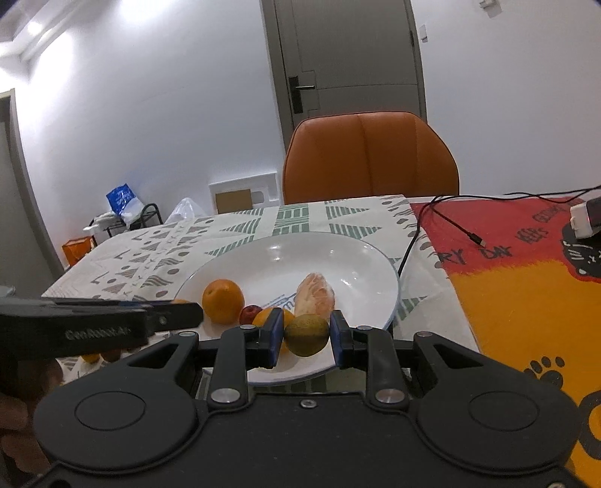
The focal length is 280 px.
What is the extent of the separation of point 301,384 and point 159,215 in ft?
6.509

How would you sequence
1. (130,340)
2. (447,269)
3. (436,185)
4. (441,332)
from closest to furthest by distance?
(130,340) < (441,332) < (447,269) < (436,185)

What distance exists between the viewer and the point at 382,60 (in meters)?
1.331

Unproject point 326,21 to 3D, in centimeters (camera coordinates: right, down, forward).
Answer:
(10.6, -131.6, 123.7)

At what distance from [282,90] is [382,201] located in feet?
4.315

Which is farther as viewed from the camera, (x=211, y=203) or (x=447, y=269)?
(x=211, y=203)

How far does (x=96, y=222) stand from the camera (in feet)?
5.456

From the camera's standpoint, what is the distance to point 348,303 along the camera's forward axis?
25.1 centimetres

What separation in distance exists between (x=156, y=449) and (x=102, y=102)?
2.324 meters

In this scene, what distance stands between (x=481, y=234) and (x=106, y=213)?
2.250m

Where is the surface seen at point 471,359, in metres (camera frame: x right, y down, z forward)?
(0.048, 0.033, 0.068)

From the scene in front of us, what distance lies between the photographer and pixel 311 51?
1336 mm

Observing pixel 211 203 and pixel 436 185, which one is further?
pixel 211 203

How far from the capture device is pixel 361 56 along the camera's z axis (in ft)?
4.372

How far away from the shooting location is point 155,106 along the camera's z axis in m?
1.486

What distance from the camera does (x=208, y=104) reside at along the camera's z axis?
1.497m

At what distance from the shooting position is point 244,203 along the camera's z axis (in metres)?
1.744

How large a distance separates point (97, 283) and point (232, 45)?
159.2 centimetres

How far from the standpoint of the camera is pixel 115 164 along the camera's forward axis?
5.486ft

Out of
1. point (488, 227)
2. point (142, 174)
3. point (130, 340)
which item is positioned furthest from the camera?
point (142, 174)

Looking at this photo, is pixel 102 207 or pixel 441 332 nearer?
pixel 441 332

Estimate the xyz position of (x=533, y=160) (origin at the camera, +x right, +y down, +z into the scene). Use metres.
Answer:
(0.705, -0.274, 0.637)

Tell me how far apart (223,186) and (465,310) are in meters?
1.693
